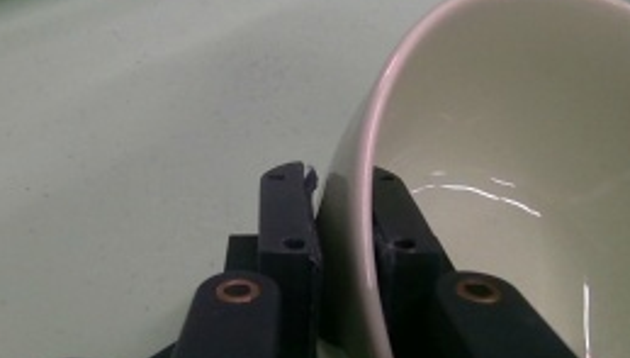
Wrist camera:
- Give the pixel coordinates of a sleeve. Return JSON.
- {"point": null}
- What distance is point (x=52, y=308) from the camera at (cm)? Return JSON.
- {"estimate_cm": 11.0}
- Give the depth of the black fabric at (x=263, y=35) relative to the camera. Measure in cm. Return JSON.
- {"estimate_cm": null}
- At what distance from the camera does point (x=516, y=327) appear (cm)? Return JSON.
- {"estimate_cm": 6.5}
